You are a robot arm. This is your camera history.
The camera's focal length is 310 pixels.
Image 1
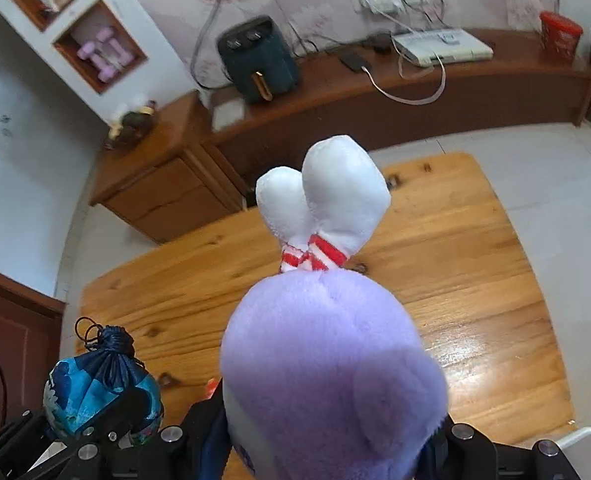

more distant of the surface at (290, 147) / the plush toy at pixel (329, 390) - The surface at (290, 147)
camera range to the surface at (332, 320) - 3.1 inches
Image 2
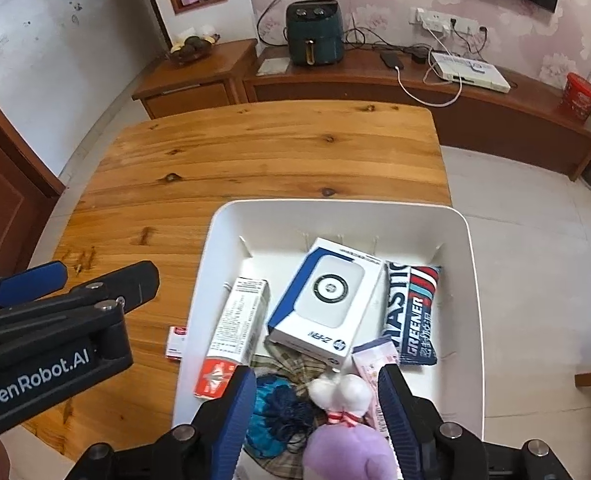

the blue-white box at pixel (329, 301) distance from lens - 10.5 inches
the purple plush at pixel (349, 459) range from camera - 6.3 inches
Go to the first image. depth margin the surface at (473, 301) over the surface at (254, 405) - 6.8 inches
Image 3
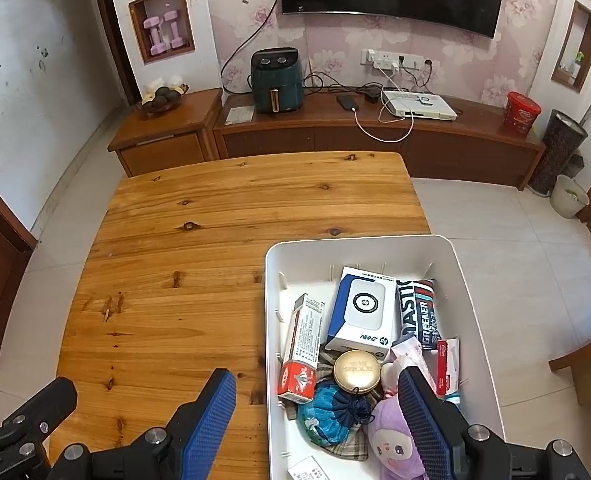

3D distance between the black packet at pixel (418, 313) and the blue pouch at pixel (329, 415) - 6.6 inches
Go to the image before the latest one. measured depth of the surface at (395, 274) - 11.5 inches
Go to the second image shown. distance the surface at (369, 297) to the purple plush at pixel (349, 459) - 5.8 inches
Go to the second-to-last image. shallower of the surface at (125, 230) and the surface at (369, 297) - The surface at (369, 297)
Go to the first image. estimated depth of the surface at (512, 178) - 37.9 inches
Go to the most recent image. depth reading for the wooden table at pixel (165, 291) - 17.7 inches
